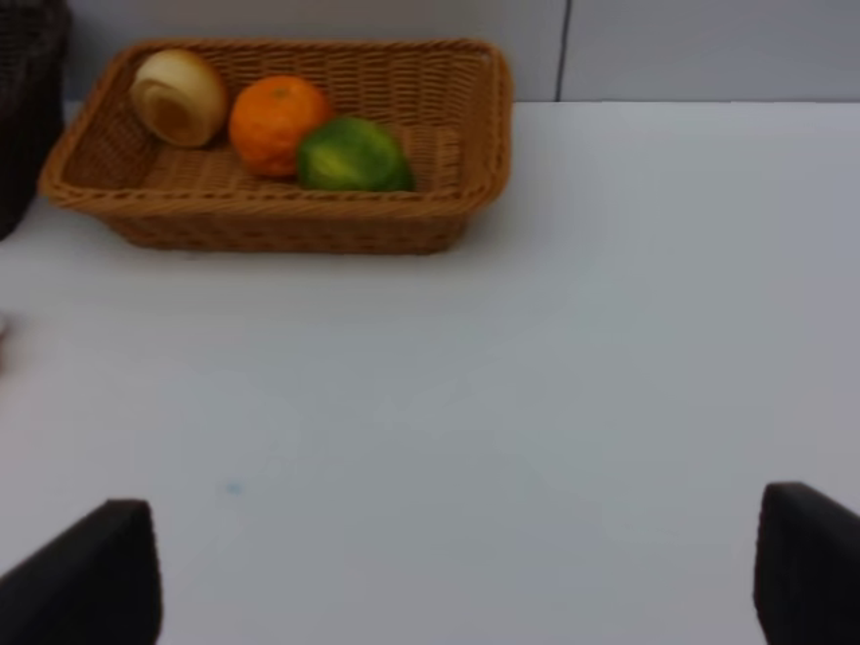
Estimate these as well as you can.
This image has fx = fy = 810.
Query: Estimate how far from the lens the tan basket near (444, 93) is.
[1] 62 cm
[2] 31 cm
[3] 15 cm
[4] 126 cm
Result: 1
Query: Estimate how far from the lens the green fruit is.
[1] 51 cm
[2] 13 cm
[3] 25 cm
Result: 1
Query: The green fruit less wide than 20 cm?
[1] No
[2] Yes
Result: 2
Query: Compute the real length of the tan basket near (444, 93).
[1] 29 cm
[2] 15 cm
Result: 1
